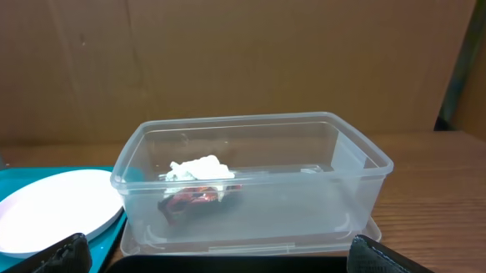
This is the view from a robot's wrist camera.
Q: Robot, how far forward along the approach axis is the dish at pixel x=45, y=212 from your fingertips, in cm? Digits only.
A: 24.7
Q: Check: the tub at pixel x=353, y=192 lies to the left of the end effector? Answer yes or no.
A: no
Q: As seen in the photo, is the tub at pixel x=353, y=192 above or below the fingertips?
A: above
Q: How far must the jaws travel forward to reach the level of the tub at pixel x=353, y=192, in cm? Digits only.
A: 18.1
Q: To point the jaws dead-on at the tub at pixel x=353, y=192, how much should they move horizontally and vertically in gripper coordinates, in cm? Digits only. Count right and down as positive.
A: (15.0, 9.7)
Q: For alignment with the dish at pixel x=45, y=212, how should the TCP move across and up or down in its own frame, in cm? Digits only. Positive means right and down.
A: (-25.5, 17.8)
